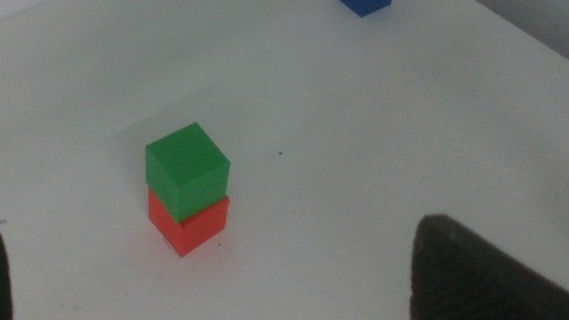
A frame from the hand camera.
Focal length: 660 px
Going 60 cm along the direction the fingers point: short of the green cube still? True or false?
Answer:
false
